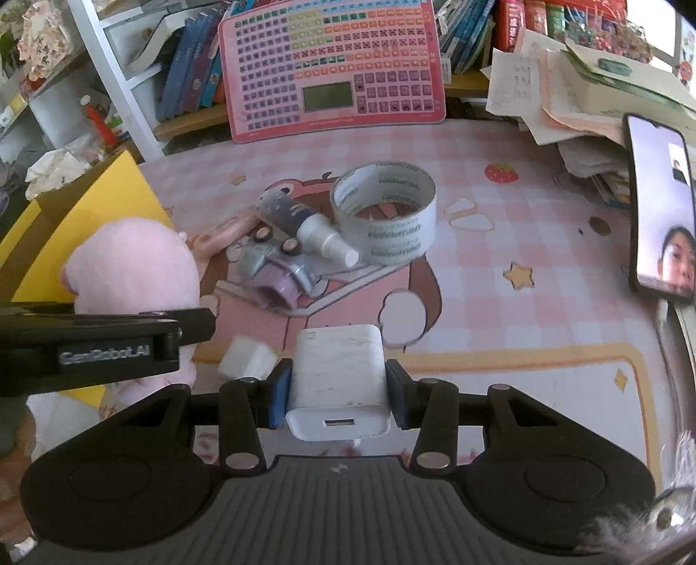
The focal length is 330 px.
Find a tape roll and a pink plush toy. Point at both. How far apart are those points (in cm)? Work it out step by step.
Tape roll: at (397, 240), depth ≈ 22.6 cm
Pink plush toy: at (136, 265), depth ≈ 14.0 cm
Offset across the image ≈ 14.4 cm
Depth offset = 22.6 - 14.0 = 8.6 cm
Total distance = √(offset across the image² + depth offset²) = √(14.4² + 8.6²) = 16.8 cm
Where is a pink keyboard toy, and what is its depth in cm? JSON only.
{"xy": [315, 65], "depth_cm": 36.8}
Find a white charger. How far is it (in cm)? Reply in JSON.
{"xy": [337, 399], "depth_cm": 11.6}
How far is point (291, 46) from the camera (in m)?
0.36
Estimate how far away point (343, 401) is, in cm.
11.6
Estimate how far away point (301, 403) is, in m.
0.12
